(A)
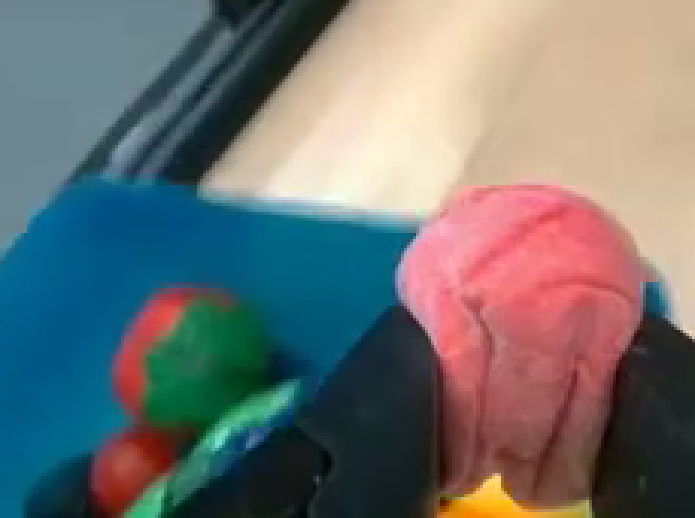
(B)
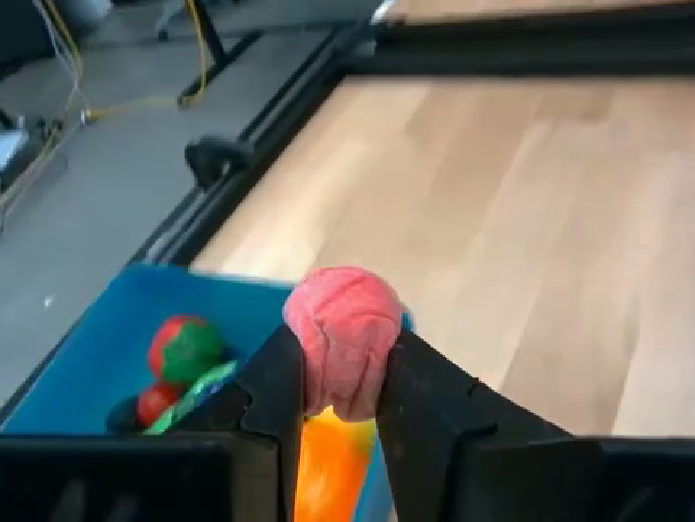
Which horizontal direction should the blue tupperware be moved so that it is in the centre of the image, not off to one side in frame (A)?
Right
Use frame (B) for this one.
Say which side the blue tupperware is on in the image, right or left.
Left
